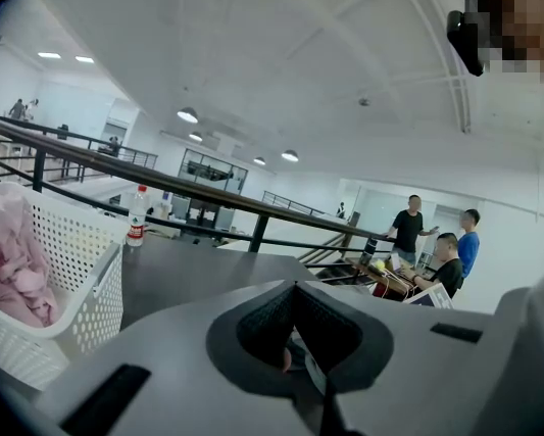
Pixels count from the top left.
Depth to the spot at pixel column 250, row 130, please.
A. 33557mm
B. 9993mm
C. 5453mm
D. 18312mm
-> C
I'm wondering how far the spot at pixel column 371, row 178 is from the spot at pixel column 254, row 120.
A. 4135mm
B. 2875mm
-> A
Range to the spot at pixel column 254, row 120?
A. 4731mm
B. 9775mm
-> A
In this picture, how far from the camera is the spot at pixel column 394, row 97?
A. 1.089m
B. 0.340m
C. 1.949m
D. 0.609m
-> C
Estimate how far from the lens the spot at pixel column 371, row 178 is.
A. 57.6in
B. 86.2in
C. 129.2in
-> C
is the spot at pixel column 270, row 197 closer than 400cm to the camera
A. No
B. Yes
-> A
